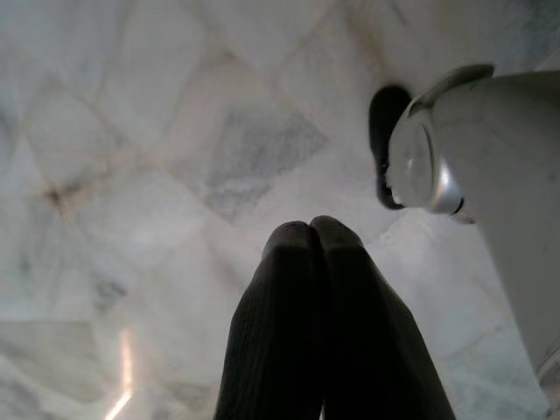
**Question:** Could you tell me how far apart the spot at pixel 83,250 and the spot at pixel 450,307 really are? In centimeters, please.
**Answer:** 80.3 cm.

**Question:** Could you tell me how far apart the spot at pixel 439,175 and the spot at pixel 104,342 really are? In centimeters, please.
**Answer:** 92.9 cm.

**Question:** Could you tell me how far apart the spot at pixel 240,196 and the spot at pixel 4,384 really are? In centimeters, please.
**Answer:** 95.3 cm.

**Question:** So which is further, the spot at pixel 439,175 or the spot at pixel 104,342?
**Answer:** The spot at pixel 104,342.

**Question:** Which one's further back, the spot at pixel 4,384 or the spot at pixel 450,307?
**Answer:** The spot at pixel 4,384.

